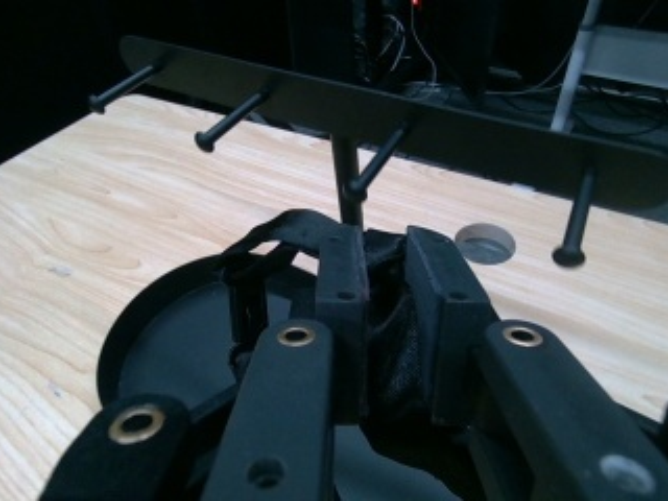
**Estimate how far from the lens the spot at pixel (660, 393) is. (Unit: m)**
0.271 meters

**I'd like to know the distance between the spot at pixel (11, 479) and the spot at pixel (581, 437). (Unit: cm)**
34.2 centimeters

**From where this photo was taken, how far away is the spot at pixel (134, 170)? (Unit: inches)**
20.2 inches

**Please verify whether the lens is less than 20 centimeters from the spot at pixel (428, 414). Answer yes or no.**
Yes

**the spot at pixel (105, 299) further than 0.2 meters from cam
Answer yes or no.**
Yes

